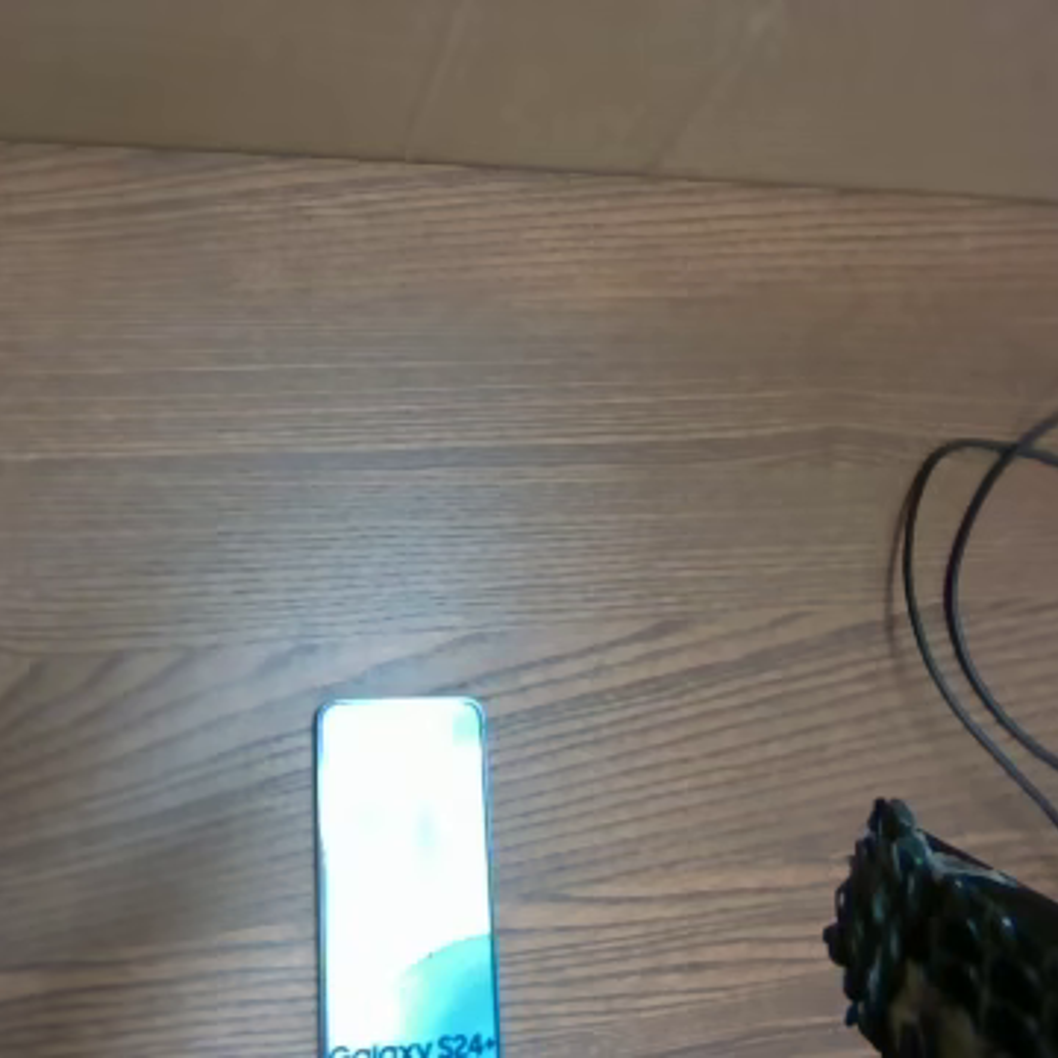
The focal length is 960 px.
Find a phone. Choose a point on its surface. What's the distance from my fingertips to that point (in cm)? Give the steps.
Where the fingertips would meet: at (398, 869), depth ≈ 9.5 cm
Phone: at (401, 783), depth ≈ 42.1 cm
Forward = object depth − fingertip depth = 42.1 − 9.5 = 32.6 cm
Right of the fingertips ≈ -0.2 cm
Down from the fingertips ≈ 7.7 cm
Distance = √(forward² + right² + down²) = √(32.6² + (-0.2)² + 7.7²) = 33.5 cm
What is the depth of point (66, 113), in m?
0.453
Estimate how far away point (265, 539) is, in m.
0.444
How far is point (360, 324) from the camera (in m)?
0.483
